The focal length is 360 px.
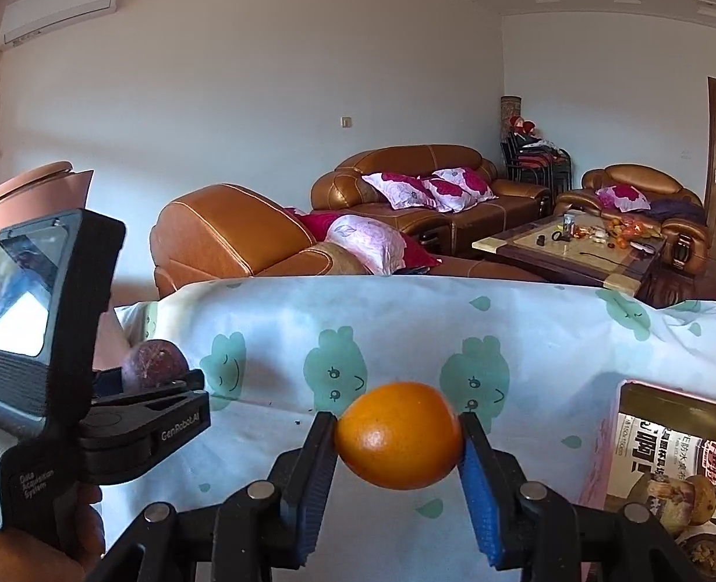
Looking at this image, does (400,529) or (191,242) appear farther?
(191,242)

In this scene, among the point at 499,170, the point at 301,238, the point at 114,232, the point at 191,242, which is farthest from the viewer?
the point at 499,170

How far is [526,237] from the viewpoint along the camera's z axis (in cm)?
164.3

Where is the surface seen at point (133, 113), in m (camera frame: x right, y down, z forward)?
(-1.361, -1.087, 1.637)

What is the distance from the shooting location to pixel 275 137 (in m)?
2.313

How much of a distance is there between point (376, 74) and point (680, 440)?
10.505 feet

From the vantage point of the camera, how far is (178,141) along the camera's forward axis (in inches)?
74.31

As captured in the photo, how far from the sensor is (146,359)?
0.191 meters

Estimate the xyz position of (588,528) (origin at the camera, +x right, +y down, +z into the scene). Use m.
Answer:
(0.048, 0.050, 0.052)

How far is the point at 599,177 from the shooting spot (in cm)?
301.8

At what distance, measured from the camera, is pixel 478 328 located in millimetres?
219

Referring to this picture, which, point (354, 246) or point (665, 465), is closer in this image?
point (665, 465)

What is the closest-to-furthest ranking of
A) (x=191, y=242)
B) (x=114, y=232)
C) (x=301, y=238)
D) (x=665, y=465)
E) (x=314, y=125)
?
(x=114, y=232) < (x=665, y=465) < (x=301, y=238) < (x=191, y=242) < (x=314, y=125)

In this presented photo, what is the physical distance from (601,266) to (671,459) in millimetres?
1402

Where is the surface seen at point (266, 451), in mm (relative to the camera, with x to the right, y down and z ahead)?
(-59, 99, 204)

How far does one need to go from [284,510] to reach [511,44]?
16.730 feet

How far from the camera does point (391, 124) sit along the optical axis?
2920mm

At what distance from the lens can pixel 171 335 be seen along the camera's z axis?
29.0 centimetres

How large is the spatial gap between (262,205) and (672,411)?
4.003 ft

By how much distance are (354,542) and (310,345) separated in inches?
5.27

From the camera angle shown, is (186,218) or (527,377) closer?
(527,377)

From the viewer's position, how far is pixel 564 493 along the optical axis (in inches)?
5.75

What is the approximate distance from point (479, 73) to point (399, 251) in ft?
11.395
